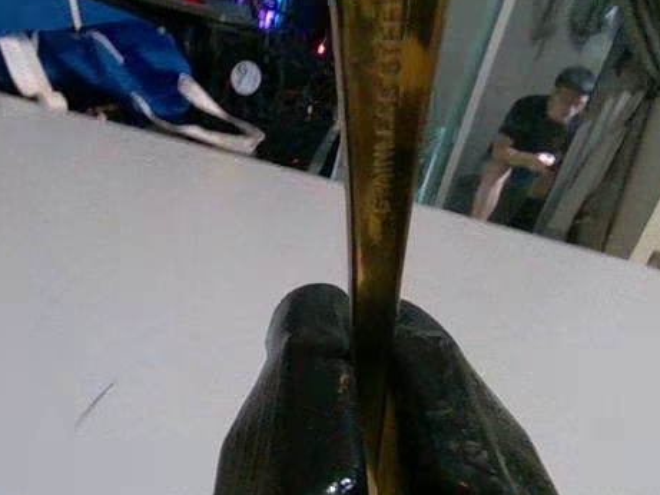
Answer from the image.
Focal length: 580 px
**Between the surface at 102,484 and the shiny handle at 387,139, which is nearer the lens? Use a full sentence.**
Looking at the shiny handle at 387,139 and the surface at 102,484, the camera sits closer to the shiny handle at 387,139.

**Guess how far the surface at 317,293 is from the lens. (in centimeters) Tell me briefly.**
The surface at 317,293 sits 8.8cm from the camera.

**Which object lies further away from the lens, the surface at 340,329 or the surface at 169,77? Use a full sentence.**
Comparing the surface at 169,77 and the surface at 340,329, the more distant object is the surface at 169,77.

